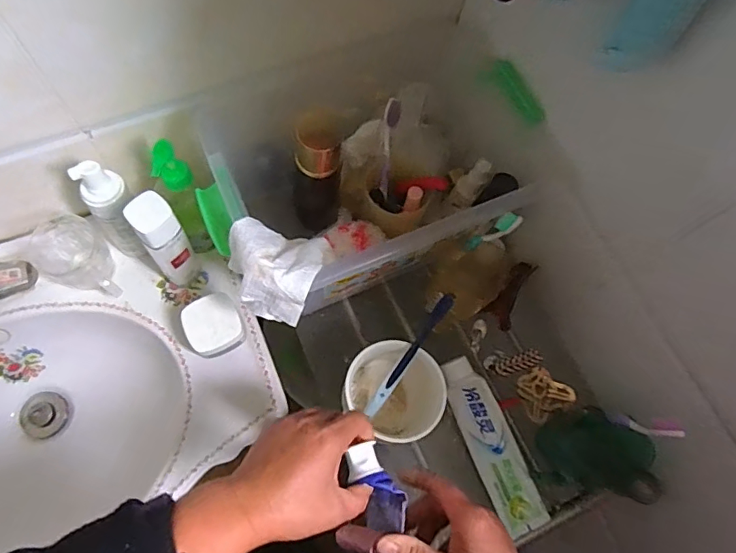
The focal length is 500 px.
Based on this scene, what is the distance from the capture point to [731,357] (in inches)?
18.03

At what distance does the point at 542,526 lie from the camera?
22.10 inches

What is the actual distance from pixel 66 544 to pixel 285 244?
0.277 m

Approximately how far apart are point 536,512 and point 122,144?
0.601 metres

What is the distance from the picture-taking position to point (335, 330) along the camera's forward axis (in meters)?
0.614

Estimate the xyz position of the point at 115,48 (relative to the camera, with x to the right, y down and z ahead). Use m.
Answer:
(-0.229, -0.207, 0.429)

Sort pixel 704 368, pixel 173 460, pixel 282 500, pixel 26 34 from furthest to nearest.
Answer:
pixel 173 460 → pixel 704 368 → pixel 26 34 → pixel 282 500

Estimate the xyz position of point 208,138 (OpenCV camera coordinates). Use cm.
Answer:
(-18.7, -16.0, 56.2)

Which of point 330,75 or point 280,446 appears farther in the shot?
point 330,75

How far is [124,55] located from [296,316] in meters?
0.289

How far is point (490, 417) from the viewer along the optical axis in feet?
1.895

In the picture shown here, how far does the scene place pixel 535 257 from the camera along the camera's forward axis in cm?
62.6

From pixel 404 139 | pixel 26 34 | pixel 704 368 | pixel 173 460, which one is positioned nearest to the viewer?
pixel 26 34

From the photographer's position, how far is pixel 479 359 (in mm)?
618

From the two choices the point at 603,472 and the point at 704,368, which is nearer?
the point at 704,368

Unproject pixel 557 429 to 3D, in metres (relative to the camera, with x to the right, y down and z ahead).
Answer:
(0.204, 0.167, 0.572)

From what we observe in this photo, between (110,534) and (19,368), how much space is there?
0.425 metres

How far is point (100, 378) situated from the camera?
0.647m

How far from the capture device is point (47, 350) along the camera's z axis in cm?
63.1

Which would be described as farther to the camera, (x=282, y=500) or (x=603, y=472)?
(x=603, y=472)

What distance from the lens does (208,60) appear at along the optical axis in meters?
0.486

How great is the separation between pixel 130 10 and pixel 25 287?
1.203 feet

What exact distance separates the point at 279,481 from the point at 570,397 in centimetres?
38.7
